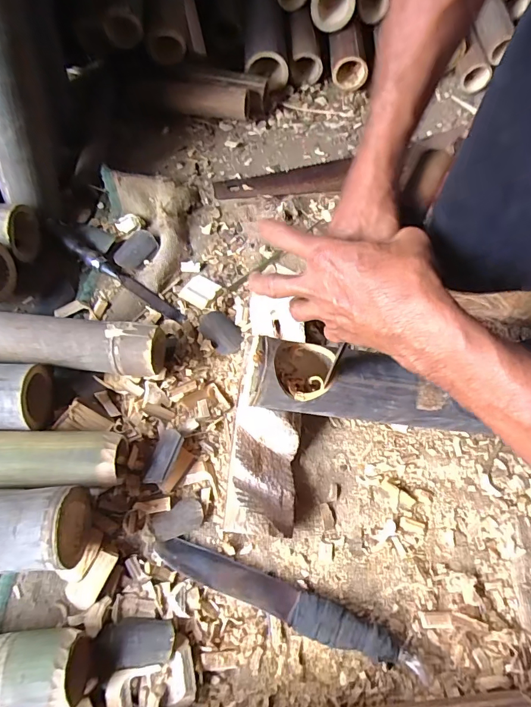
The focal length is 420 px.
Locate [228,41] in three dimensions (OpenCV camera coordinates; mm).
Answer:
(-69, -585, 793)

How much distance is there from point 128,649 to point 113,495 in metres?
0.14

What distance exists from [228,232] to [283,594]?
0.47m

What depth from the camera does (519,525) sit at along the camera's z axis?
458 mm

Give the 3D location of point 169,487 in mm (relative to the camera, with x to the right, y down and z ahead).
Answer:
(-104, 146, 452)

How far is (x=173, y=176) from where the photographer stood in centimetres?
65.8

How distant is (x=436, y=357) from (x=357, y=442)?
0.26 meters

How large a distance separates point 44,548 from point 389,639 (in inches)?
12.88

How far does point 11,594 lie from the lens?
15.98 inches

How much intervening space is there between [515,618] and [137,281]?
576mm

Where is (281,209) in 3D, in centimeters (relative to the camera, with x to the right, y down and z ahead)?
(2.3, -21.6, 62.7)

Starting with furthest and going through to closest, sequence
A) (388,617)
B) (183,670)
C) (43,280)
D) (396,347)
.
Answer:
(43,280)
(388,617)
(183,670)
(396,347)

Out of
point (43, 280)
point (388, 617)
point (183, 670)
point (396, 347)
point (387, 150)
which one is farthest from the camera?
point (43, 280)

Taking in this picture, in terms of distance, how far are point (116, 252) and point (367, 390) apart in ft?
1.28

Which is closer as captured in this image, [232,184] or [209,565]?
[209,565]

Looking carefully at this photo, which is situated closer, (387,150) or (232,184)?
(387,150)

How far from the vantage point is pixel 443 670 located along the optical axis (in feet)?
1.31

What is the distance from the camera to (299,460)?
1.584ft

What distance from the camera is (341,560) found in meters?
0.44

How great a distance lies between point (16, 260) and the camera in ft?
1.75

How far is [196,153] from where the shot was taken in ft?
2.25

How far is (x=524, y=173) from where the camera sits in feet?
0.86

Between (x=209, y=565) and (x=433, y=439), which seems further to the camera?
(x=433, y=439)
